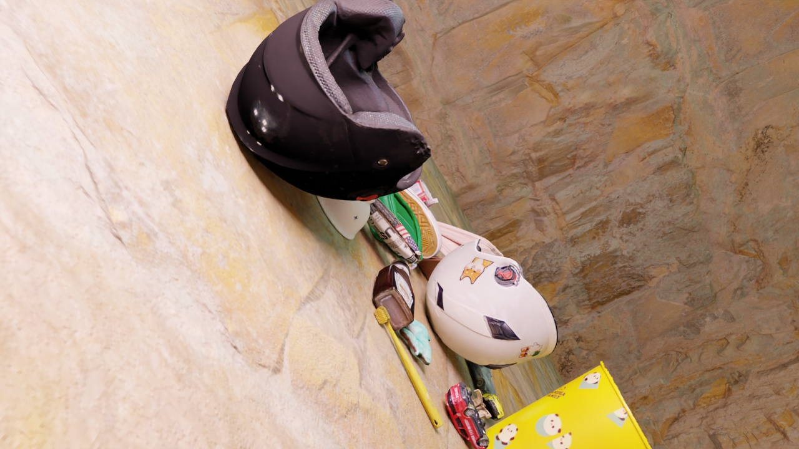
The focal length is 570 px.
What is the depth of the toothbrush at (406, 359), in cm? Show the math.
Opposite edges: (377, 307), (439, 428)
Actual span parallel to the image plane ~ 19.5 cm
Span in the image = sqrt((439 - 377)**2 + (428 - 307)**2) = 136 px
Distance from the camera = focal length * actual span / span in the image = 570 * 19.5 / 136 = 81.7 cm
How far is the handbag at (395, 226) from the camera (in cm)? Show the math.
Opposite edges: (370, 211), (422, 256)
Actual span parallel to the image plane ~ 13.4 cm
Span in the image = sqrt((422 - 370)**2 + (256 - 211)**2) = 69 px
Distance from the camera = focal length * actual span / span in the image = 570 * 13.4 / 69 = 110.7 cm
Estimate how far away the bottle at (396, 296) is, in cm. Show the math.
Opposite edges: (386, 266), (398, 331)
Actual span parallel to the image plane ~ 10.9 cm
Span in the image = sqrt((398 - 386)**2 + (331 - 266)**2) = 66 px
Distance from the camera = focal length * actual span / span in the image = 570 * 10.9 / 66 = 94.1 cm
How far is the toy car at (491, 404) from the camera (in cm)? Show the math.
Opposite edges: (484, 392), (497, 420)
Actual span parallel to the image plane ~ 6.0 cm
Span in the image = sqrt((497 - 484)**2 + (420 - 392)**2) = 31 px
Distance from the camera = focal length * actual span / span in the image = 570 * 6.0 / 31 = 110.3 cm
